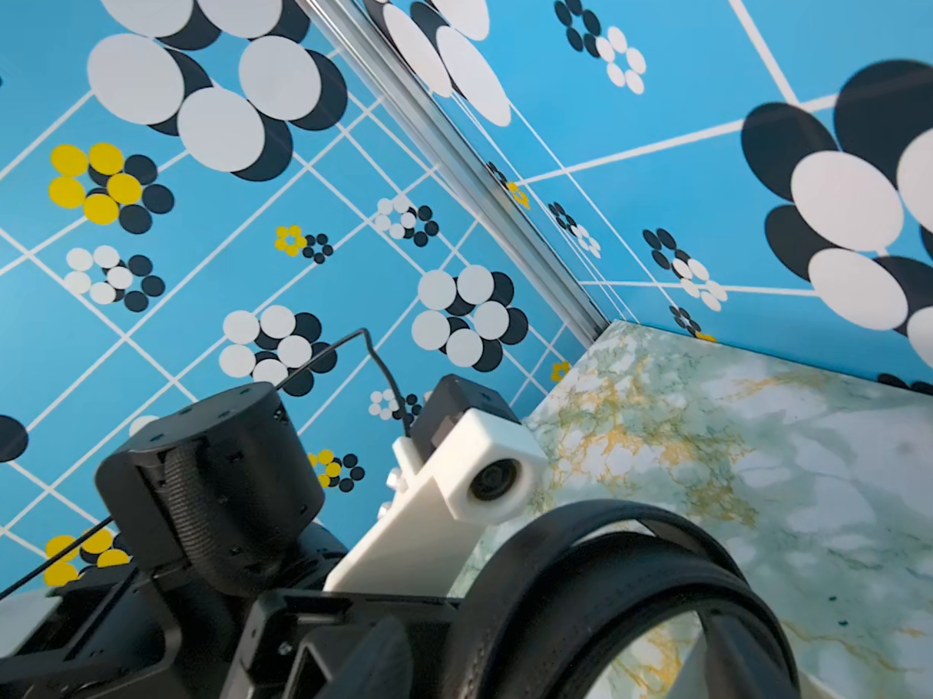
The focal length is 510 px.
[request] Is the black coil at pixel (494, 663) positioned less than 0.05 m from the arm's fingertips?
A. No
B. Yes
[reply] B.
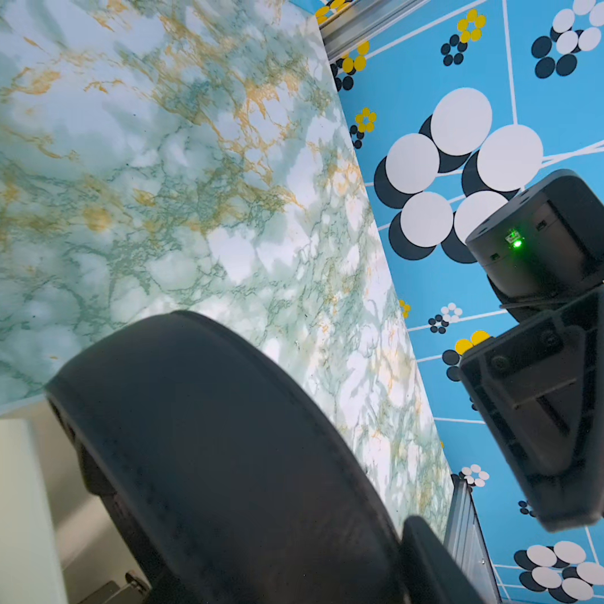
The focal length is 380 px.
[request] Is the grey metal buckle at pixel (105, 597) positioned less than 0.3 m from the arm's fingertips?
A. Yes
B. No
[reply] A.
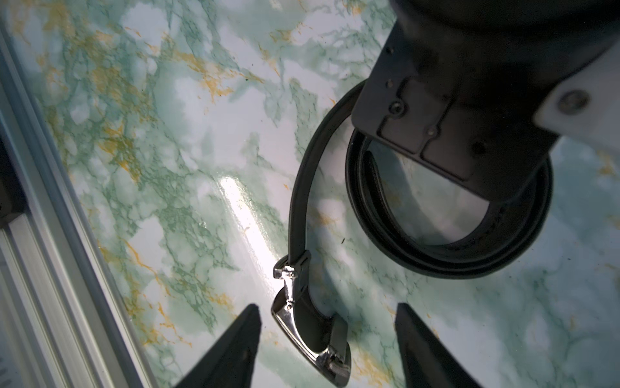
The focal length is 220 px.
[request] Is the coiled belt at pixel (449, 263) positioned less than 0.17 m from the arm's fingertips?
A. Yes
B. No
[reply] A.
